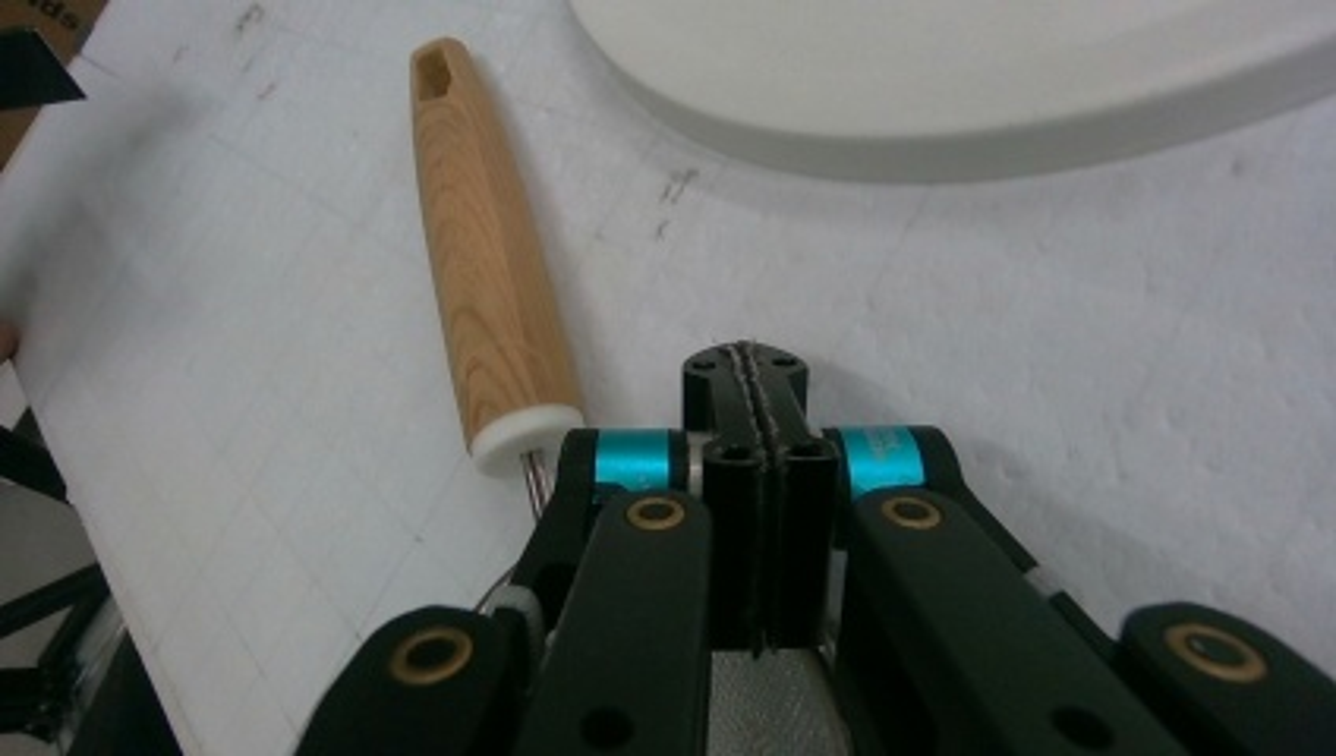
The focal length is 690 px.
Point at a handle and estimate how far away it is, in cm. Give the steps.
Location: (480, 250)
Opposite edges: (437, 288), (545, 264)
Apparent size = sqrt((545 - 437)^2 + (288 - 264)^2) = 111 px
True size ≈ 2.2 cm
Depth = focal length * true size / apparent size = 690 * 2.2 / 111 = 13.7 cm
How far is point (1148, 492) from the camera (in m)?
0.084
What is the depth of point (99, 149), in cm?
30.7
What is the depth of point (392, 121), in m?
0.196
